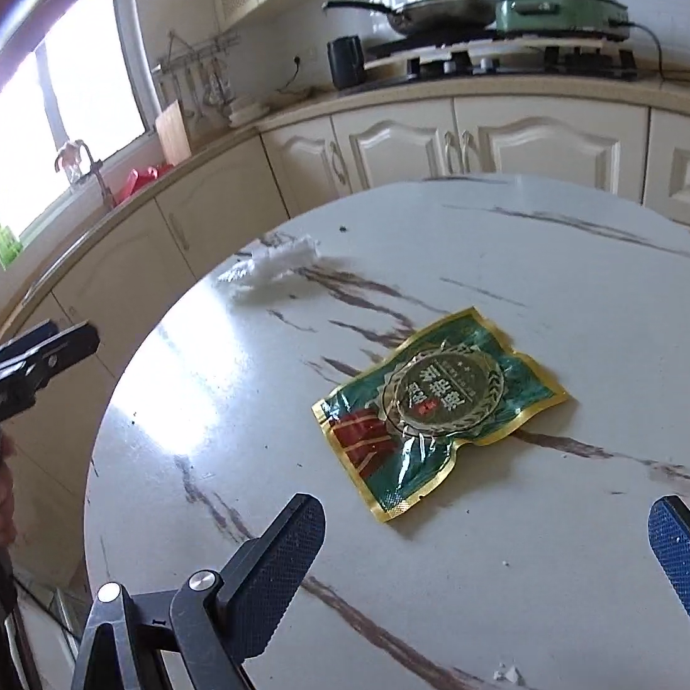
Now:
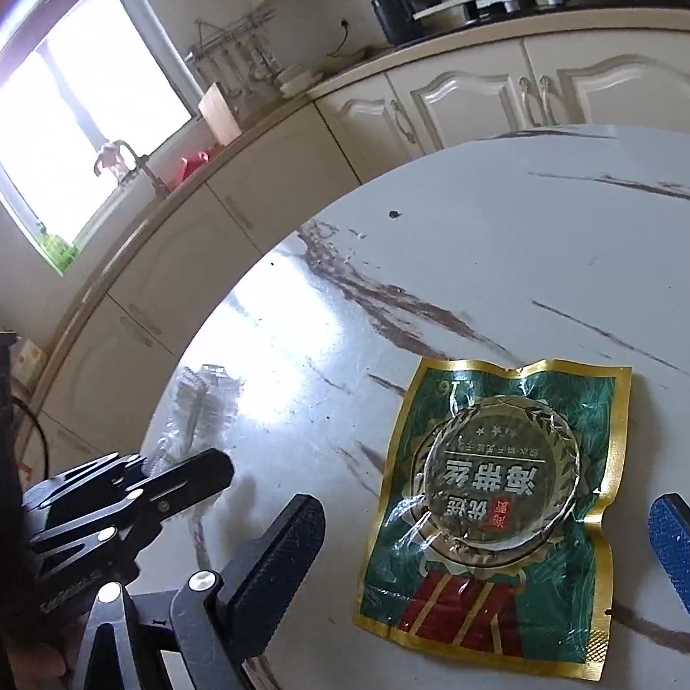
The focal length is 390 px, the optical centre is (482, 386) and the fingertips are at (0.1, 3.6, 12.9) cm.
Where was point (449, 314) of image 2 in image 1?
[385, 286]
